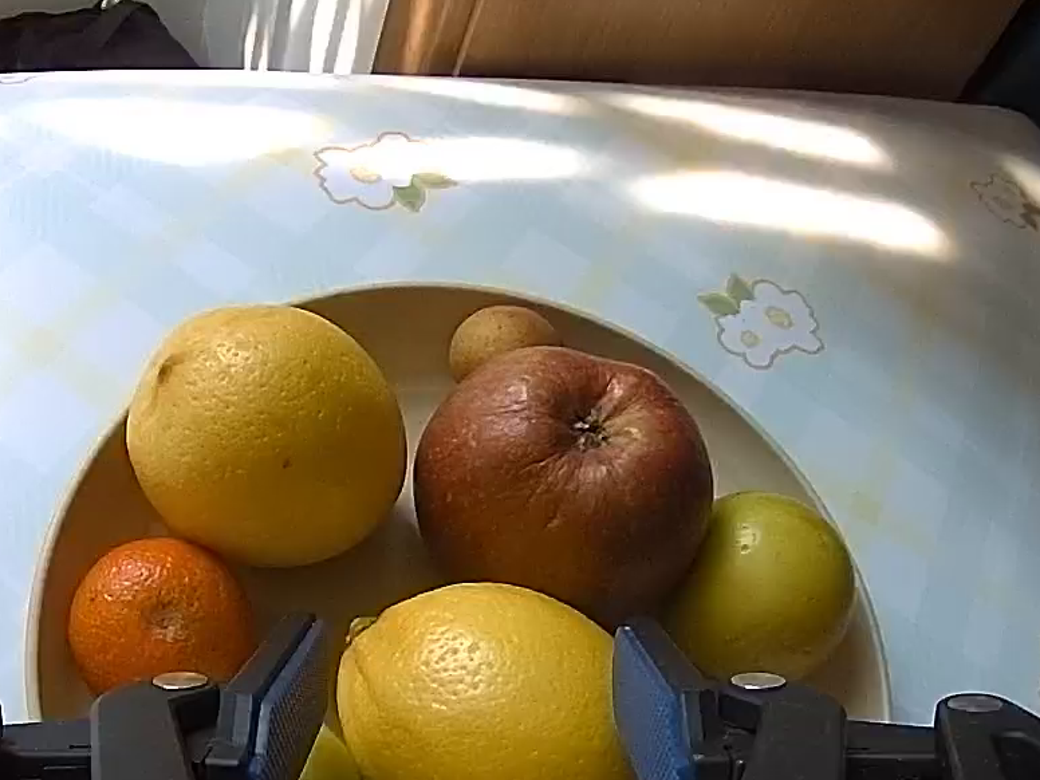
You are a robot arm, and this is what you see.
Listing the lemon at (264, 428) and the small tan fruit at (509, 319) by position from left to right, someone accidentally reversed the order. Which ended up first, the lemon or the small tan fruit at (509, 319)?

The small tan fruit

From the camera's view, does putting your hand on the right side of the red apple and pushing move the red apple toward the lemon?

Yes

